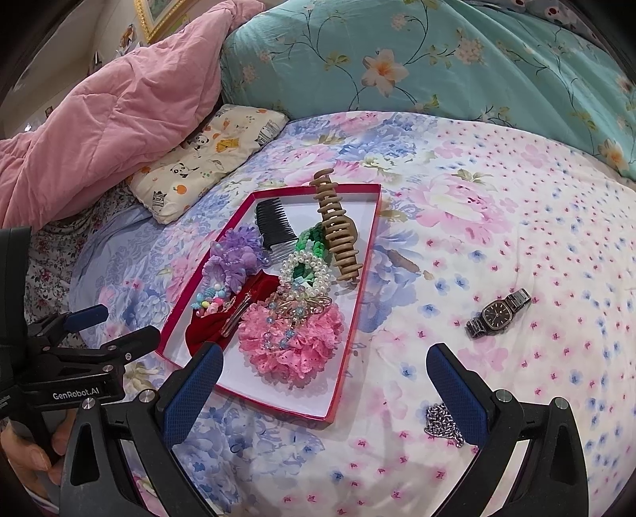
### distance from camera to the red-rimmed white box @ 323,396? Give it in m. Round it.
0.18 m

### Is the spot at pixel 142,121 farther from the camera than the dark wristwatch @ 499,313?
Yes

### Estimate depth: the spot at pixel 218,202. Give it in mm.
444 mm

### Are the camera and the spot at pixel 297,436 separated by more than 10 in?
No

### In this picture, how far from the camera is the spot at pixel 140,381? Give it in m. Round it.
0.23 m

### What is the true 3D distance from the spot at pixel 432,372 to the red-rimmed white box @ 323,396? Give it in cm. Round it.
11 cm

